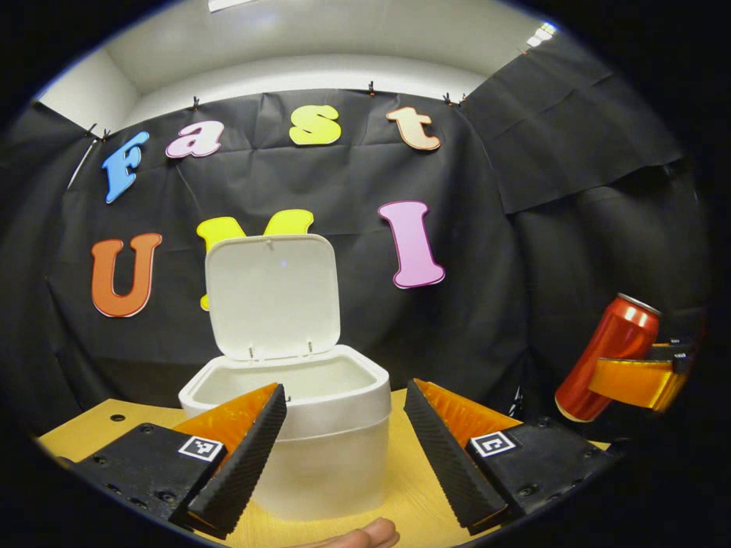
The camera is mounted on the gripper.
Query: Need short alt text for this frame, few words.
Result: Gripper facing an open white bin
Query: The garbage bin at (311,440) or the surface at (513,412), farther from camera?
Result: the surface at (513,412)
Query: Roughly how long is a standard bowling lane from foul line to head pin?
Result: About 18.3 m (60 ft)
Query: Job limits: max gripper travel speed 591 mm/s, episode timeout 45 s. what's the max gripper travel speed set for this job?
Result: 591 mm/s
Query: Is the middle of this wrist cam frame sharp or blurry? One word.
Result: Sharp
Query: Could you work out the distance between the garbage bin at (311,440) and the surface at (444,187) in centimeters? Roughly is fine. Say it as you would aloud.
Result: eighty-seven centimetres
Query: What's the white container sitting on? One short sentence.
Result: It's sitting on a light wooden tabletop.
